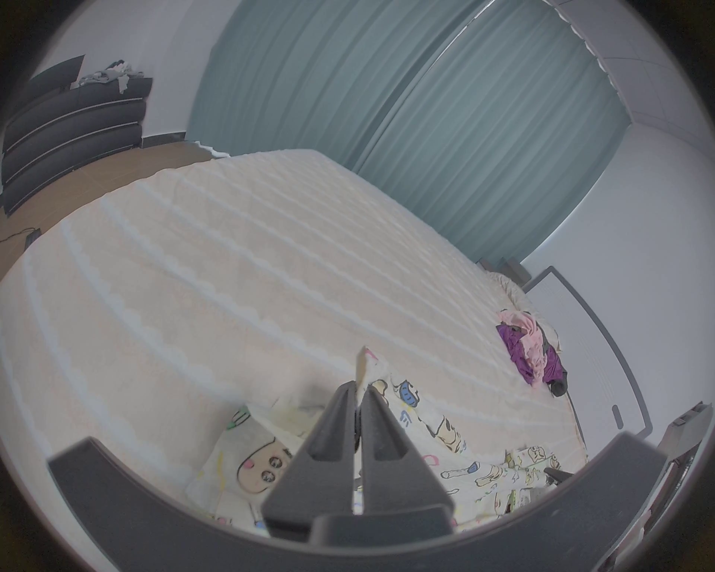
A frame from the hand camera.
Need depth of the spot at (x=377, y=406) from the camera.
7.0cm, roughly.

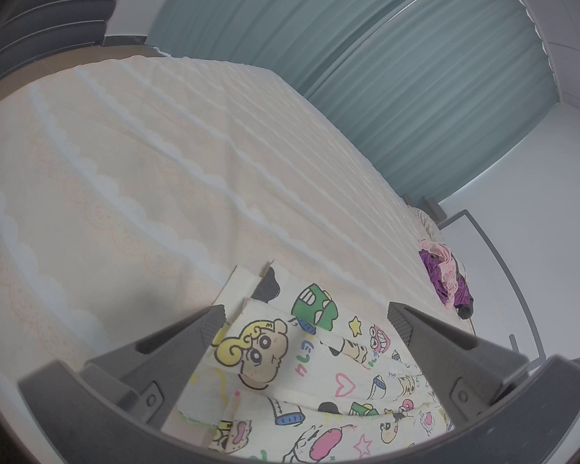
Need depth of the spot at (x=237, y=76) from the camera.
41.3cm, roughly.

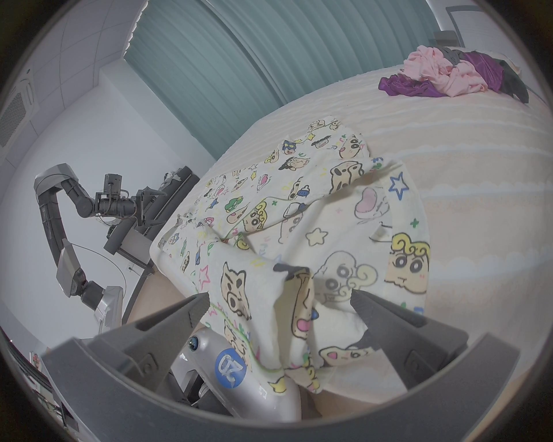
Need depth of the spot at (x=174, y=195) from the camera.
182.7cm, roughly.

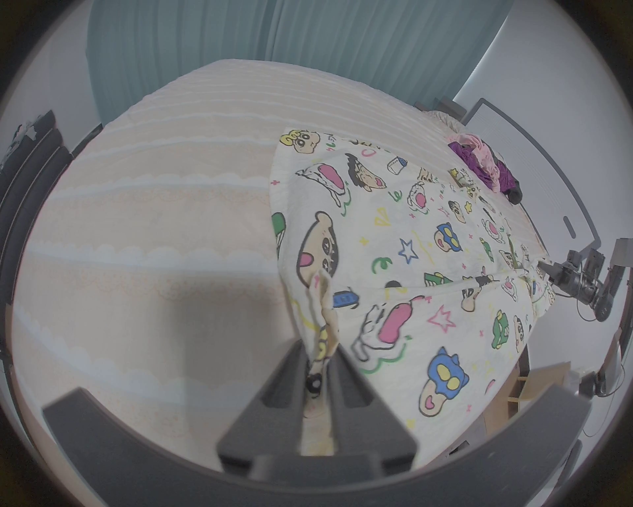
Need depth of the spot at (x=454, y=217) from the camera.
21.3cm, roughly.

